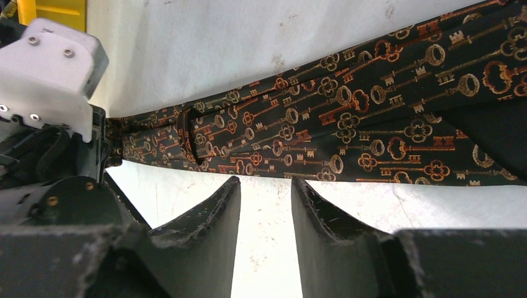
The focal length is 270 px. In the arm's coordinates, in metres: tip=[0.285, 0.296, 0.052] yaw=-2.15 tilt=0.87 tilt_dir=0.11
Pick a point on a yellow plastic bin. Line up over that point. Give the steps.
Yellow plastic bin: pixel (57, 13)
Going straight down, the gripper lands at: (297, 165)
Gap right in the picture ≈ -0.277 m
Gap up in the picture ≈ 0.127 m
Picture right, in the arm's axes = (cos(yaw), sin(yaw)) = (cos(-2.15), sin(-2.15)) = (-0.547, -0.837)
Picture up, in the arm's axes = (-sin(yaw), cos(yaw)) = (0.837, -0.547)
Move = gap right × picture right + gap up × picture up = -0.277 × (-0.547, -0.837) + 0.127 × (0.837, -0.547) = (0.258, 0.162) m
Goal = tip + move = (0.285, 0.296) + (0.258, 0.162) = (0.543, 0.458) m
Length of the move = √(0.258² + 0.162²) = 0.305 m
Lined up before the move (within 0.02 m)? 0.305 ≥ 0.02, so no
